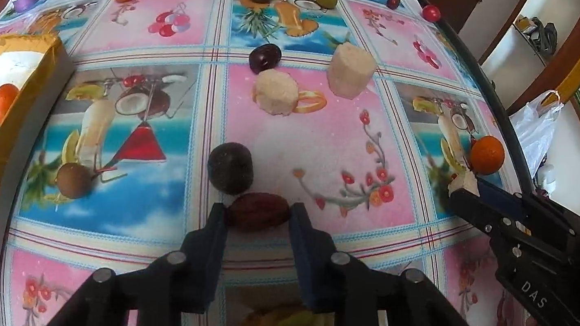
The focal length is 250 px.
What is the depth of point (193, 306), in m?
0.062
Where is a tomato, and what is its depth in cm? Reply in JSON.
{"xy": [432, 13], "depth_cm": 28.3}
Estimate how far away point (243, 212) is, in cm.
11.3
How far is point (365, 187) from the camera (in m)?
0.145
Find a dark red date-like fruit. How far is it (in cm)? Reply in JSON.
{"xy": [259, 211], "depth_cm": 11.4}
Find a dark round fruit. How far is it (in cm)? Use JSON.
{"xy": [231, 167], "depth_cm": 12.2}
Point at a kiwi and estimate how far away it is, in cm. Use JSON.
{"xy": [73, 180], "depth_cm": 10.9}
